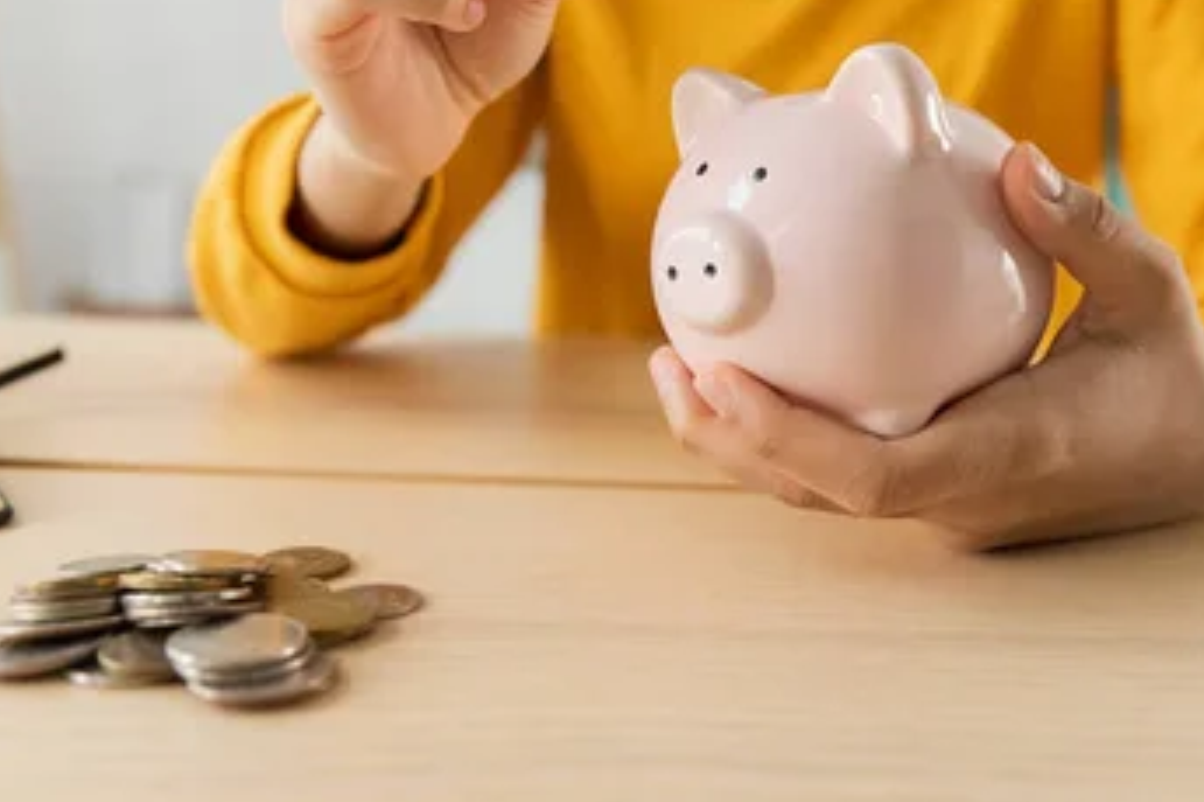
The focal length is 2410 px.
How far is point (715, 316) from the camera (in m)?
0.480
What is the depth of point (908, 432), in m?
0.488
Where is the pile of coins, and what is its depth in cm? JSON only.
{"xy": [190, 625], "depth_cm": 45.7}
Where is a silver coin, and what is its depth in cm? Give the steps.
Position in the image: (274, 688)
Endpoints: (190, 691), (337, 674)
Size in pixels = sqrt((337 - 190)^2 + (691 - 674)^2) = 148 px
True size: about 2.7 cm
Depth = focal length * true size / size in pixels = 2410 * 2.7 / 148 = 44.0 cm
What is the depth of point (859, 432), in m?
0.483
